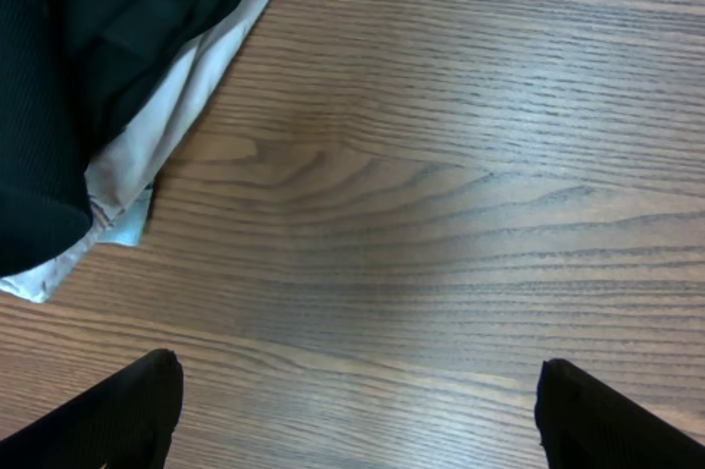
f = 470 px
The along-axis distance from the fingertips to the black garment at pixel x=45, y=31 works out to 8.7 cm.
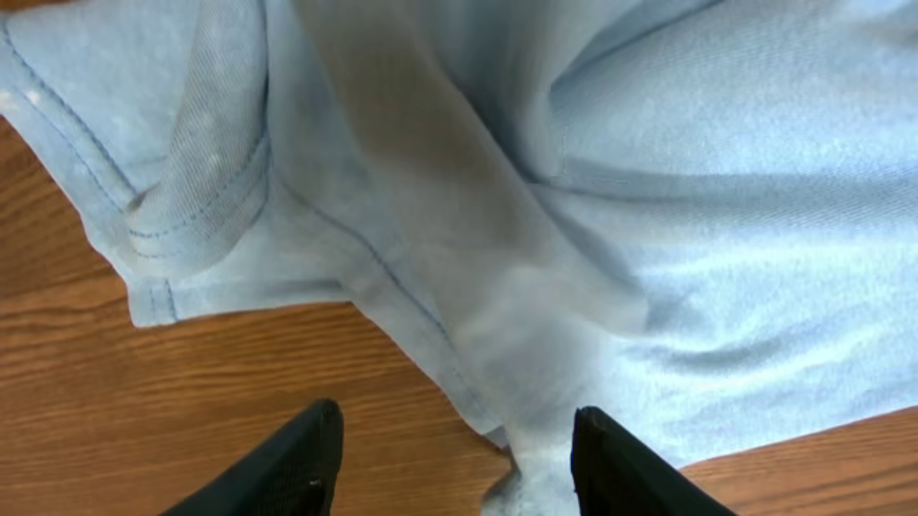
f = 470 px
The along-axis distance from the fingertips to the pale ribbed fabric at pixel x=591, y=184 works out to 6.7 cm.
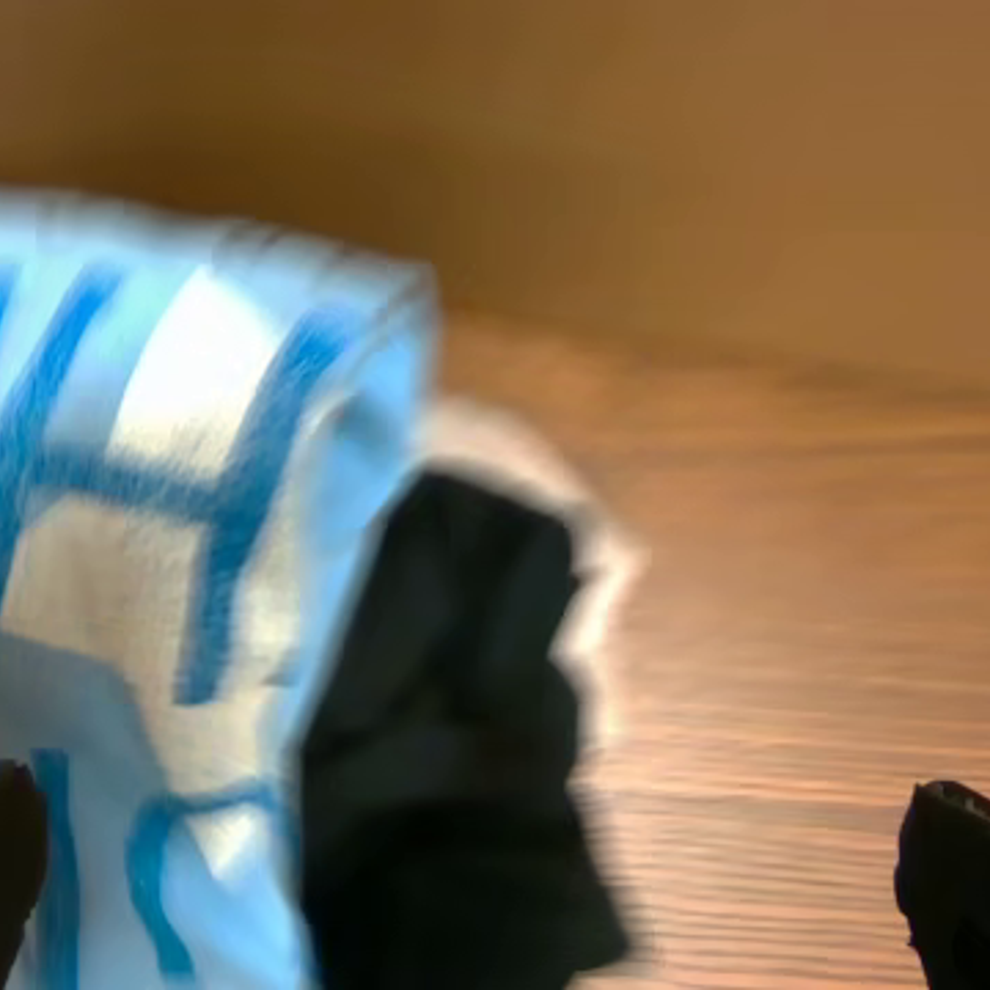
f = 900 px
The along-axis distance from the fingertips to the black garment at pixel x=455, y=889 works out to 5.5 cm.
